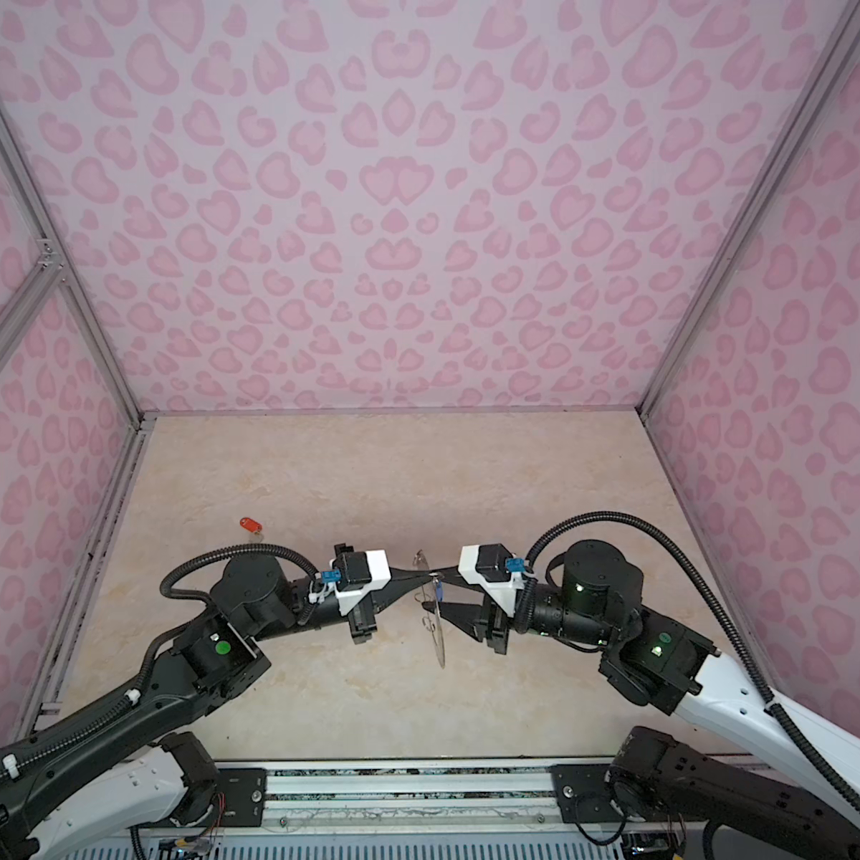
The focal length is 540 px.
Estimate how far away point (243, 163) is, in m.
0.86
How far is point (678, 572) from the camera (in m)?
0.52
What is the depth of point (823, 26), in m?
0.72
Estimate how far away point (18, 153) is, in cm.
81.7
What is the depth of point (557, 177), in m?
0.88
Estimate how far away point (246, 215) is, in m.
0.93
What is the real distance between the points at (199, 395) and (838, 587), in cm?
120.6
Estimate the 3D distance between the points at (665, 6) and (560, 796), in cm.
108.4
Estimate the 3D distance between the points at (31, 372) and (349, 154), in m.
0.65
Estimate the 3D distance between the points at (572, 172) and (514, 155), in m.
0.10
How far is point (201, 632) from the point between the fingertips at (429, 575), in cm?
25.3
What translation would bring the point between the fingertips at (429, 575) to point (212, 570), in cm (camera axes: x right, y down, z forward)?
-20.3, -3.7, -14.9
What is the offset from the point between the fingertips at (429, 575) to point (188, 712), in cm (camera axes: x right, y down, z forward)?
-24.3, 11.3, -8.7
